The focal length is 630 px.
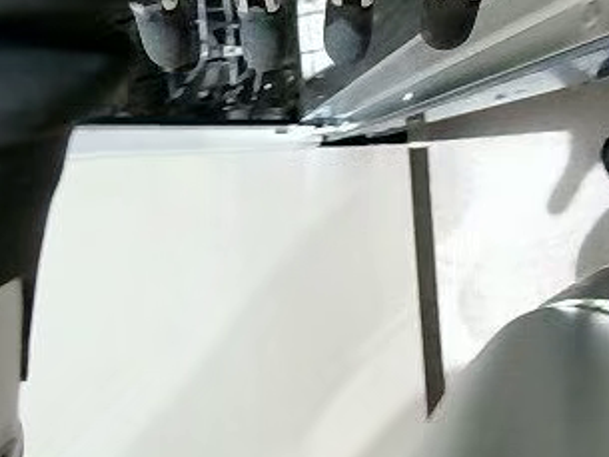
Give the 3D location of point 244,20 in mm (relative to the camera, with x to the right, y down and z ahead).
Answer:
(-17, -59, 178)

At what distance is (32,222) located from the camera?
6.2 centimetres

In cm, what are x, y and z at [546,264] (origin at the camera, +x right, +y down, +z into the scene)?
(28.0, 4.2, 75.8)

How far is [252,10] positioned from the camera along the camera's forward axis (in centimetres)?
17.4

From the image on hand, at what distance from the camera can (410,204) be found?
0.793 metres

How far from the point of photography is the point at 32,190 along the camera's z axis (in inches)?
2.34

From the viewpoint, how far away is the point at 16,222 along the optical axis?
0.060 m

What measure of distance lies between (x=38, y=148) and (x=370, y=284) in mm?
649

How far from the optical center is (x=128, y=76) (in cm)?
6.1

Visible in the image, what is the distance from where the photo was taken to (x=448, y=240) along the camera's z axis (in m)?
0.849

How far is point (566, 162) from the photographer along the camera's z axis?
2.453 feet

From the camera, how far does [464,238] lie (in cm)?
83.2

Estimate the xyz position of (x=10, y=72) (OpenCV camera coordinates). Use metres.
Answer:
(-0.024, -0.013, 0.051)
